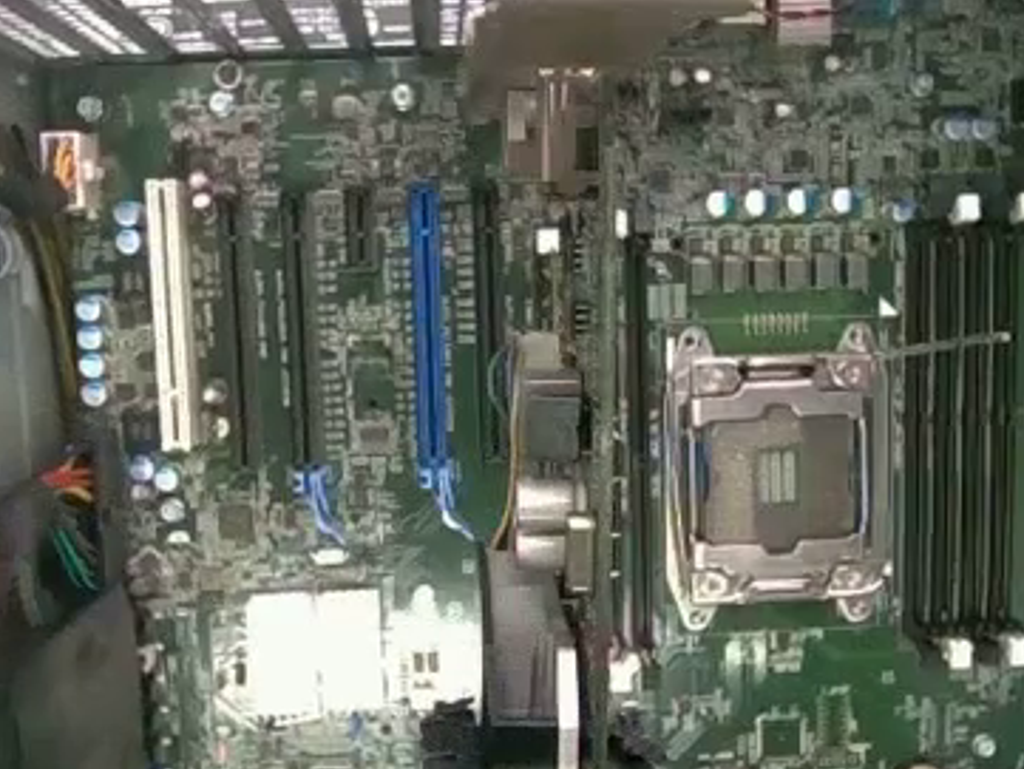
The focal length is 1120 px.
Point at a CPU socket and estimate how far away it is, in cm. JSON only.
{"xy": [778, 438], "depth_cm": 37.4}
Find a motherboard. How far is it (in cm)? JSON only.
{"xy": [772, 242], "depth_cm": 36.9}
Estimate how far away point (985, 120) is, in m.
0.36
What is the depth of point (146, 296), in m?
0.36
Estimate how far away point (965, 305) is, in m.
0.37
